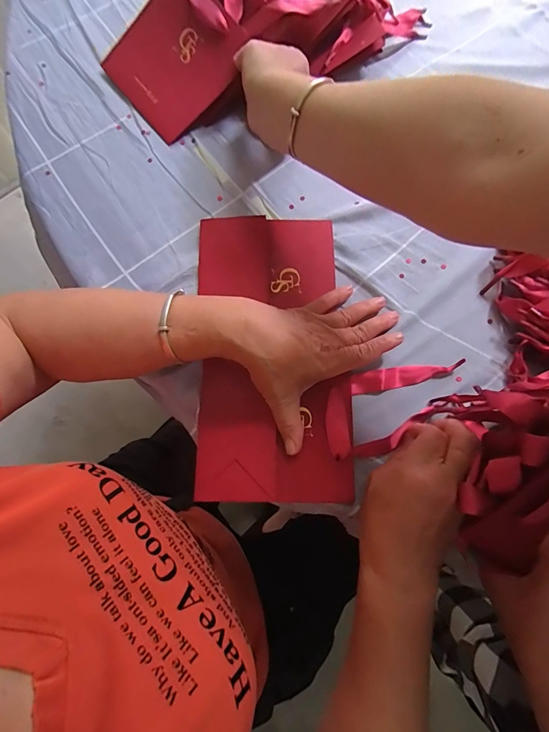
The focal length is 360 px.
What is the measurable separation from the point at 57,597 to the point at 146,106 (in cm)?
49.4

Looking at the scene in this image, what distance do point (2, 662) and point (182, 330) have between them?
0.21m

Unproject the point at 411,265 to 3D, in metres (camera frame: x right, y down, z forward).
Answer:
(0.147, -0.107, 0.385)

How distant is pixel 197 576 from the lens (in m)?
0.28

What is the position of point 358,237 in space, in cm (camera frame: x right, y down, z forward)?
(9.1, -13.8, 38.7)

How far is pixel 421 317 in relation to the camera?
0.36m

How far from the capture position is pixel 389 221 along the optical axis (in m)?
0.40

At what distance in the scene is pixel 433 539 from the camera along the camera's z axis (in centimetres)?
26.1

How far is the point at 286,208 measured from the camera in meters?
0.40

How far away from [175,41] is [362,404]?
18.17 inches

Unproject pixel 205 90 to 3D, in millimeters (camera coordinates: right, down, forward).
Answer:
(-79, -317, 414)

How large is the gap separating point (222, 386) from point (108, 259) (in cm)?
17.9

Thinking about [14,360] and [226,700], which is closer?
[226,700]

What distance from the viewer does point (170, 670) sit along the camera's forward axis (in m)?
0.22

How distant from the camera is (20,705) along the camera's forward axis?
0.555 feet

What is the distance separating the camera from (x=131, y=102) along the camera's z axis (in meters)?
0.44

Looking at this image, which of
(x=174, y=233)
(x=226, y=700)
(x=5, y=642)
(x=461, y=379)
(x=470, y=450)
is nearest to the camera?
(x=5, y=642)

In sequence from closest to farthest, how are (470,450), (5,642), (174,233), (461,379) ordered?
(5,642)
(470,450)
(461,379)
(174,233)

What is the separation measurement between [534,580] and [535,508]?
6.4cm

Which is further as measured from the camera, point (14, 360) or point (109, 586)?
point (14, 360)

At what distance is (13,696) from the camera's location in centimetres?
17.0

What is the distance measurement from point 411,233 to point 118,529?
39.6 cm

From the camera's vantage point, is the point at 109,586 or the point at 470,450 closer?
the point at 109,586
